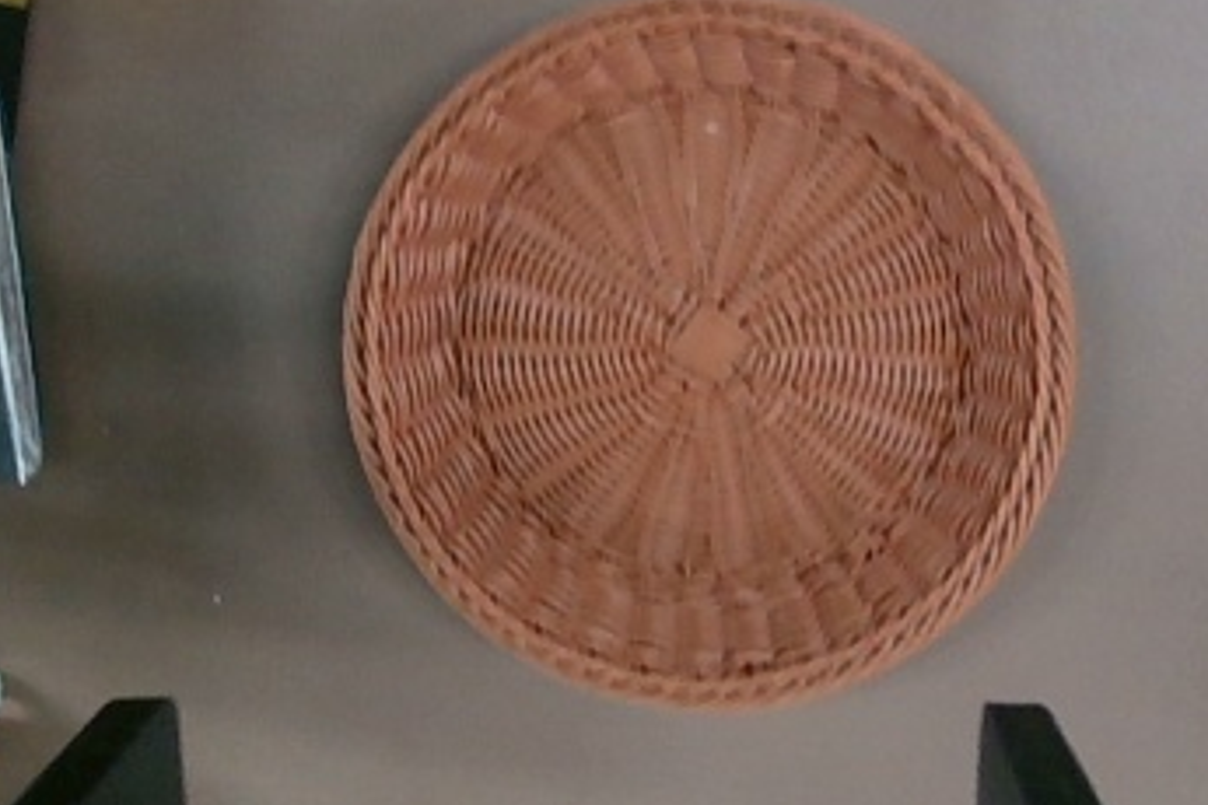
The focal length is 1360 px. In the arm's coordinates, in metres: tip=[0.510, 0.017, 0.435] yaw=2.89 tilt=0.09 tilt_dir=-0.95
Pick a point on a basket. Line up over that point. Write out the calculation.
Basket: pixel (716, 348)
Spot straight below the gripper: (723, 299)
Gap right in the image ≈ -0.004 m
Gap up in the image ≈ -0.022 m
Image right, in the arm's axes = (cos(yaw), sin(yaw)) = (cos(2.89), sin(2.89)) = (-0.969, 0.249)
Image up, in the arm's axes = (-sin(yaw), cos(yaw)) = (-0.249, -0.969)
Move = gap right × image right + gap up × image up = -0.004 × (-0.969, 0.249) + (-0.022) × (-0.249, -0.969) = (0.009, 0.020) m
Goal = tip + move = (0.510, 0.017) + (0.009, 0.020) = (0.519, 0.037) m
Distance to move = √(0.009² + 0.020²) = 0.022 m
Already lined up (within 0.02 m)? 0.022 ≥ 0.02, so no
